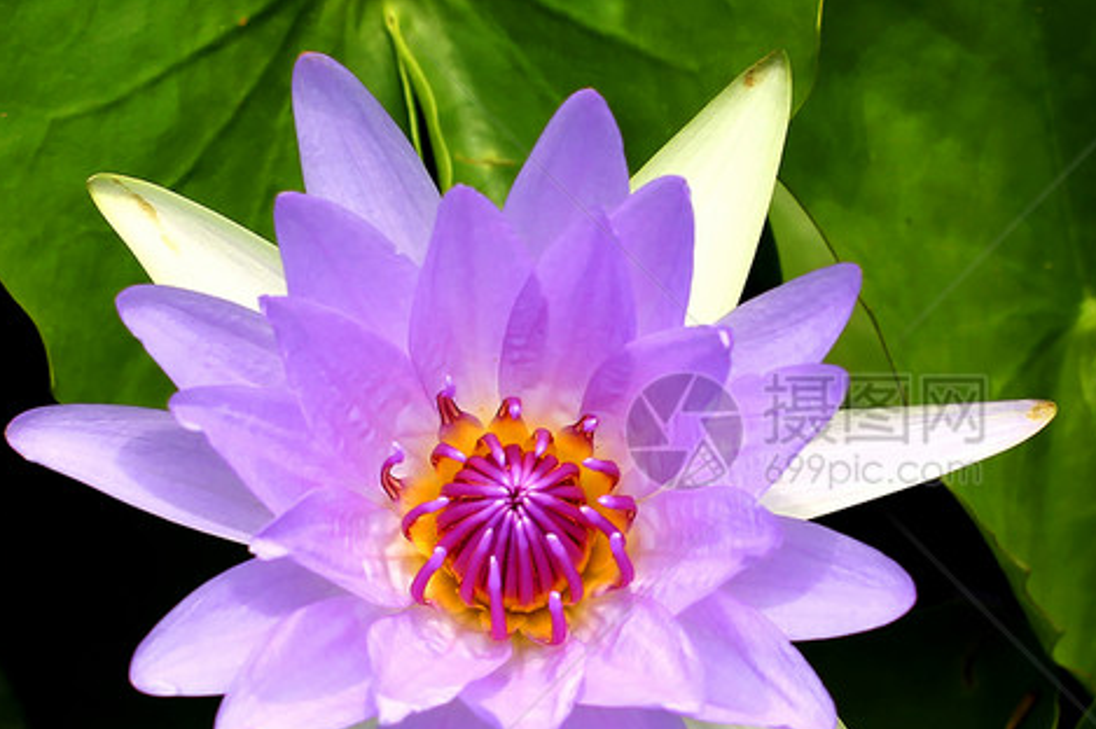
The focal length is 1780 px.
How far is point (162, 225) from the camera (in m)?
0.200
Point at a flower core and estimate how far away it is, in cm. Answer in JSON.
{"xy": [512, 519], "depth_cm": 19.7}
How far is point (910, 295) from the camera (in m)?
0.252
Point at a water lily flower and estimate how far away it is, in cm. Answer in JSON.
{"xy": [501, 512], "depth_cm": 19.7}
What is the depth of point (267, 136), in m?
0.238
